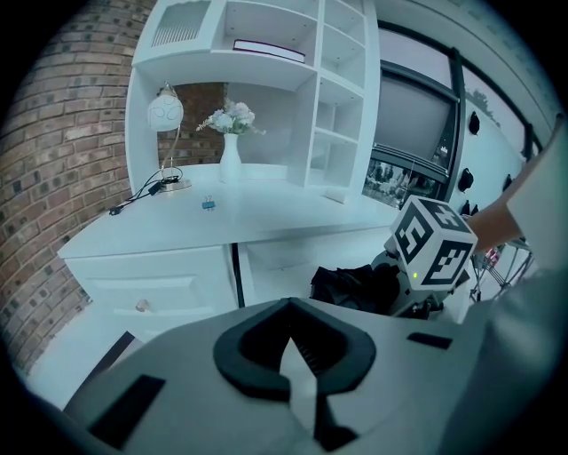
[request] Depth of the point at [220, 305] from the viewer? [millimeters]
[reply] 231 millimeters
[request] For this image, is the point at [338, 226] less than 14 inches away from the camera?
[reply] yep
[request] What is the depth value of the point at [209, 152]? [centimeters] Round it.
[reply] 85 centimeters
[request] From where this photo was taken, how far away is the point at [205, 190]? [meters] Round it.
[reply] 0.40 meters
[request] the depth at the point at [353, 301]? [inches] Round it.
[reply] 6 inches
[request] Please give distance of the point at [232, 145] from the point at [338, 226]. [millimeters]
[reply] 514 millimeters
